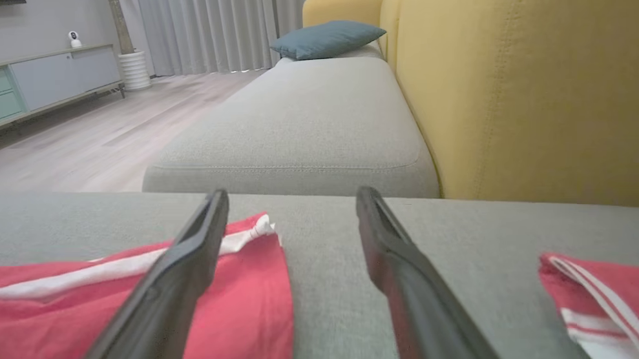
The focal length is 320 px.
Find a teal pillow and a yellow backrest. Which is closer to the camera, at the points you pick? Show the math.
Teal pillow: pixel (323, 41), depth ≈ 153.2 cm
Yellow backrest: pixel (547, 54), depth ≈ 34.7 cm
Compare the depths: 34.7 < 153.2
Closer to the camera: yellow backrest
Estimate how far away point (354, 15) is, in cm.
248.4
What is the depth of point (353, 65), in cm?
123.9
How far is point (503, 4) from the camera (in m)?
0.361
